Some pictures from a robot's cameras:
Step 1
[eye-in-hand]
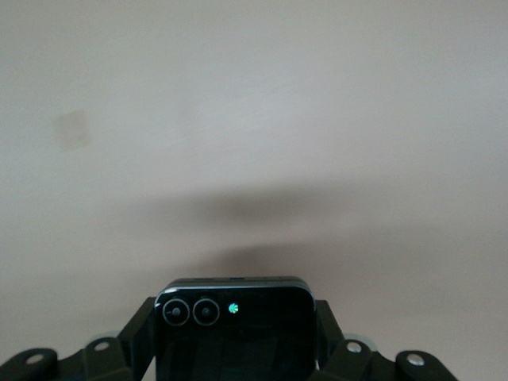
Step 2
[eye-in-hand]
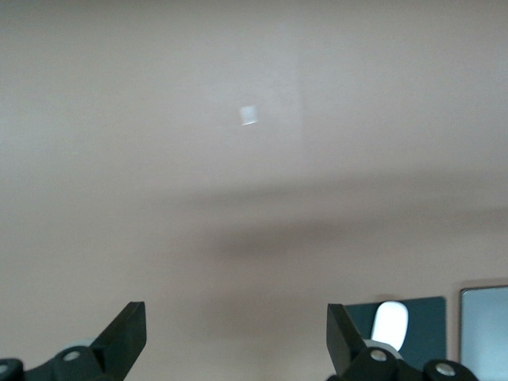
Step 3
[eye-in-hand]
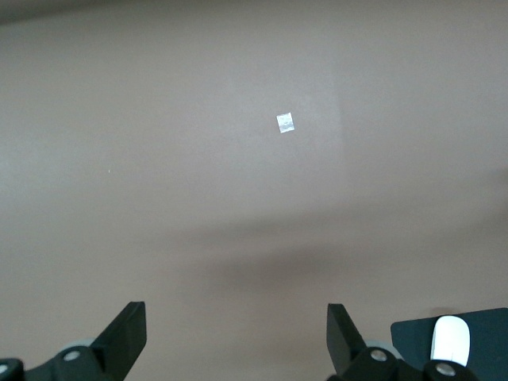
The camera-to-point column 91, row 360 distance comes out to 10.2 cm.
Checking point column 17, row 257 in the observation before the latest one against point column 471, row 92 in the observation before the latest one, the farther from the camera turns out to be point column 17, row 257 in the observation before the latest one.
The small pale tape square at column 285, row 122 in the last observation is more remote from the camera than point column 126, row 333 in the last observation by 39.5 cm.
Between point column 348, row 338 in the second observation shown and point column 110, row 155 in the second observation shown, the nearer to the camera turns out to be point column 348, row 338 in the second observation shown.
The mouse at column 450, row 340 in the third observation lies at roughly 52.3 cm from the camera.
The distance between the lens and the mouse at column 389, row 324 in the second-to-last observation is 57.9 cm.
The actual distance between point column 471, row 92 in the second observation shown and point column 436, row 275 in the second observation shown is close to 33.1 cm.
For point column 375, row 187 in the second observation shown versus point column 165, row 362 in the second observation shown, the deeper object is point column 165, row 362 in the second observation shown.
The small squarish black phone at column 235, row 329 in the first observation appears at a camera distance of 13.5 cm.
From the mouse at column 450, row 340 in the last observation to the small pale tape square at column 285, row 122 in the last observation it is 46.8 cm.
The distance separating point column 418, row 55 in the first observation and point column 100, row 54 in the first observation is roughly 27.1 cm.
